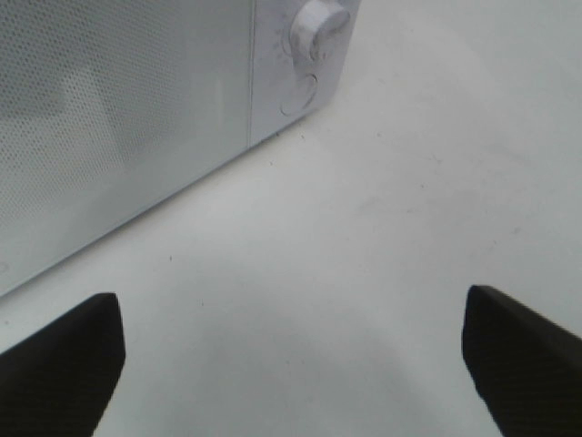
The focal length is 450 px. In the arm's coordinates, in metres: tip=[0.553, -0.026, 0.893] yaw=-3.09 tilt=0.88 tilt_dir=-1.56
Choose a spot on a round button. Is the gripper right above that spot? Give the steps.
Round button: at (297, 95)
Spot straight below the gripper: (266, 394)
Error right in the image ≈ 0.015 m
Error up in the image ≈ 0.202 m
Image right, in the arm's axes = (cos(yaw), sin(yaw)) = (cos(-3.09), sin(-3.09)) = (-0.999, -0.052)
Image up, in the arm's axes = (-sin(yaw), cos(yaw)) = (0.052, -0.999)
Move = error right * image right + error up * image up = 0.015 * (-0.999, -0.052) + 0.202 * (0.052, -0.999) = (-0.004, -0.203) m
New position = tip + move = (0.553, -0.026) + (-0.004, -0.203) = (0.549, -0.229) m
Distance to move = sqrt((-0.004)^2 + (-0.203)^2) = 0.203 m
Lined up (within 0.02 m)? 0.203 >= 0.02, so no
